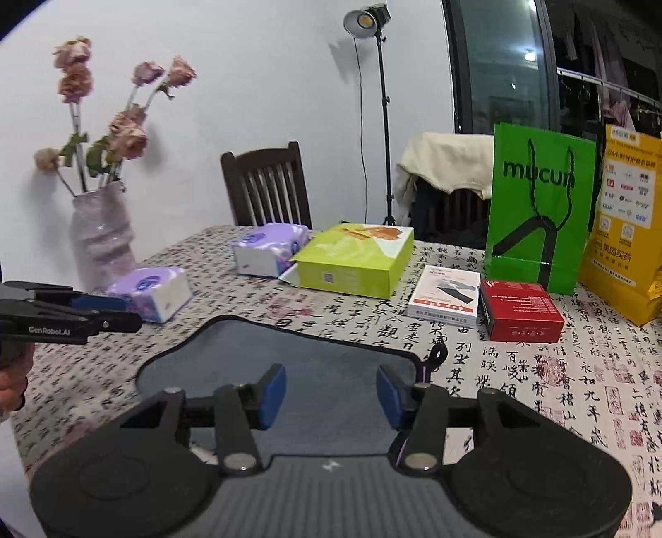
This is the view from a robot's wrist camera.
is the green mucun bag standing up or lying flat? It's standing upright on the table.
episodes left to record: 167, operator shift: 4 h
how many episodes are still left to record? There are 167 episodes left to record.
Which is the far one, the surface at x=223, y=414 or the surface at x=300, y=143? The surface at x=300, y=143.
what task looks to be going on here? It's not clear, but it may be the start of a tabletop handling task, as the gripper is open and empty over a grey mat.
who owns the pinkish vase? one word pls Unknown
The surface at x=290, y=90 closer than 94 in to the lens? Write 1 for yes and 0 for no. 1
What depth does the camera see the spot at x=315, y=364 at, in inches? 13.3 in.
